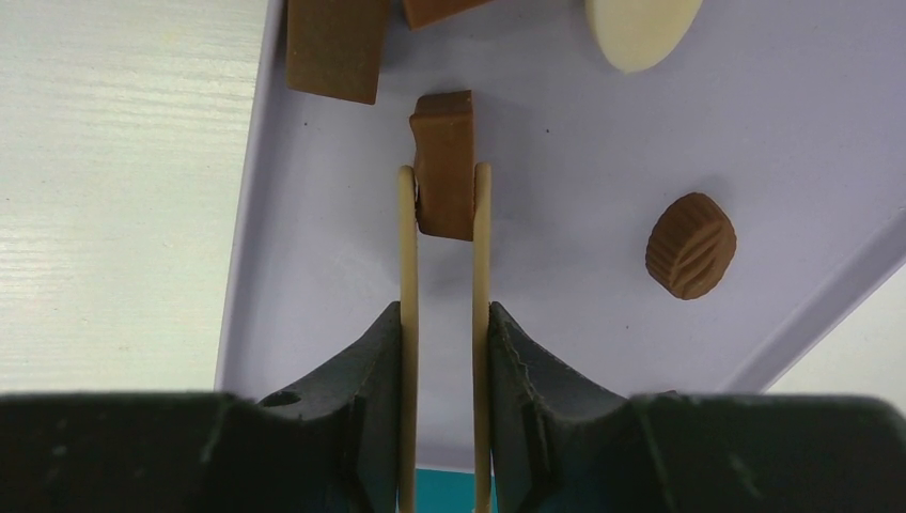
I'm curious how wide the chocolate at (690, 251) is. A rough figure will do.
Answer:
0.03 m.
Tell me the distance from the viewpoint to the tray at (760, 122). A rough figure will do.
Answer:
0.14 m.
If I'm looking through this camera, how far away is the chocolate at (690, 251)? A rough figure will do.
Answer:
0.15 m.
